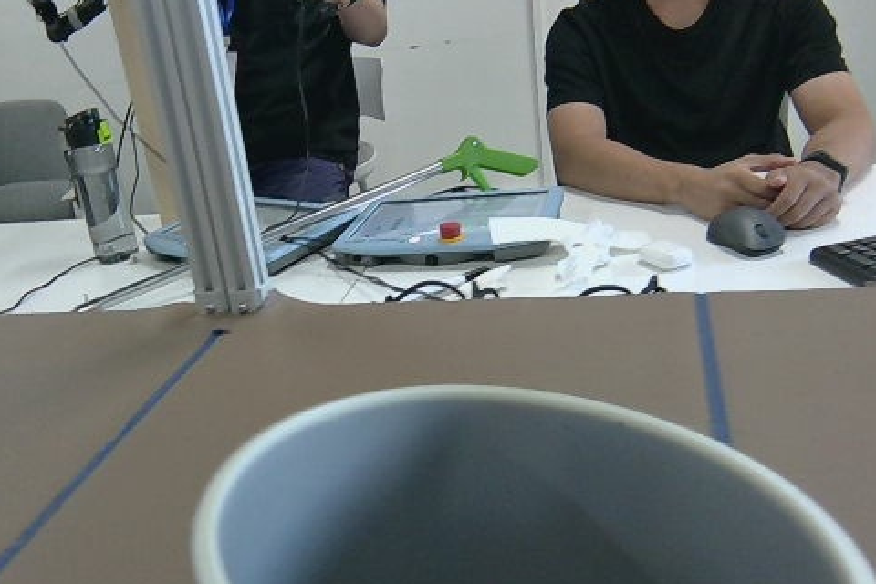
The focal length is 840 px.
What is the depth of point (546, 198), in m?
1.202
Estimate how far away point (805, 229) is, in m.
1.032
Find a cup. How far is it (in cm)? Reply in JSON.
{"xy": [429, 561], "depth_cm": 13.7}
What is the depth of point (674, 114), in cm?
140.0
